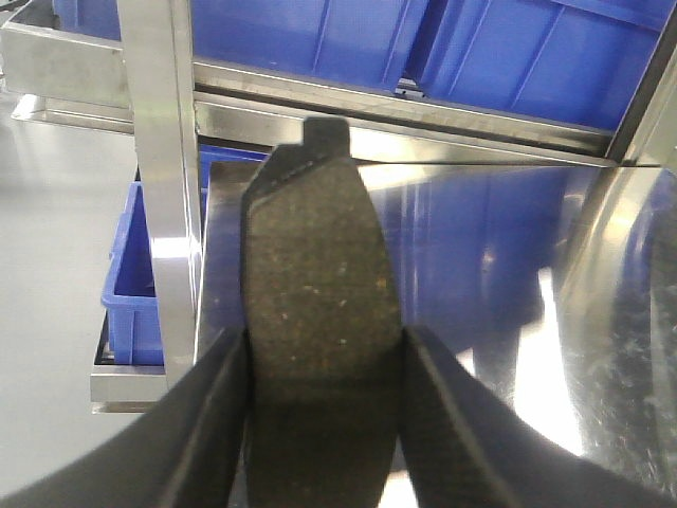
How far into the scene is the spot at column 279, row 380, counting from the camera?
11 cm
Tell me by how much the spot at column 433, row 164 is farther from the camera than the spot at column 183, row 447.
59 cm
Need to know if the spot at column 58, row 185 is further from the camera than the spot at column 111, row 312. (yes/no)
yes
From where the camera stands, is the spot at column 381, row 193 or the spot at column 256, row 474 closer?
the spot at column 256, row 474
